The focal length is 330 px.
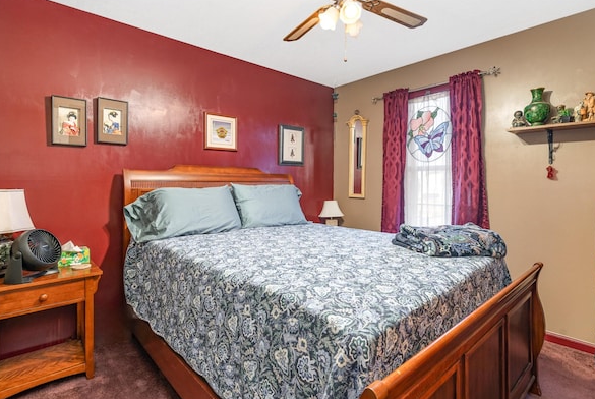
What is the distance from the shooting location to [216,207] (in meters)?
2.68

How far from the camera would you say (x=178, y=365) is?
176 centimetres

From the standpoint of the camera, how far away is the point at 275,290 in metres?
1.23

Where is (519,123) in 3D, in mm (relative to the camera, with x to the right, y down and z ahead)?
(1819, -620, 2701)

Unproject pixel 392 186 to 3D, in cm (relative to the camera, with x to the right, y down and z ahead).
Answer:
(106, -14, 367)

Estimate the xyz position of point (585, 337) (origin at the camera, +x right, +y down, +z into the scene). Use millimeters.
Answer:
(2202, 1055, 2500)

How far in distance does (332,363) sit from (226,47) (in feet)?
9.90

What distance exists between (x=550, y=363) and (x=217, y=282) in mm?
2440

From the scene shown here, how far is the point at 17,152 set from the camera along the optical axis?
2.24 metres

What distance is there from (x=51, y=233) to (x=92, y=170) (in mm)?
570

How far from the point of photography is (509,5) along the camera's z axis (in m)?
2.39

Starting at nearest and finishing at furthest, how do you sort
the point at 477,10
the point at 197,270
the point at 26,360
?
the point at 197,270
the point at 26,360
the point at 477,10

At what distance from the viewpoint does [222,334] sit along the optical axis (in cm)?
140

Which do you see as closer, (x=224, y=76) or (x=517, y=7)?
(x=517, y=7)

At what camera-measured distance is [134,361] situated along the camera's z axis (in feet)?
7.60

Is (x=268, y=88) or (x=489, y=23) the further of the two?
(x=268, y=88)

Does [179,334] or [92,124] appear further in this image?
[92,124]

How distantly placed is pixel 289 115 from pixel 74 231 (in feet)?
8.04

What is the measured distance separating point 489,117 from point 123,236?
131 inches

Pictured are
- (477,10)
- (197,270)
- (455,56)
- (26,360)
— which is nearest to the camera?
(197,270)

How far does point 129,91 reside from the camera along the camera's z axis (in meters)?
2.72

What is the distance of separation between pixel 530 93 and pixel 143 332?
3531mm

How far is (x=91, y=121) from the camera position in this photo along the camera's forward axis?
255cm
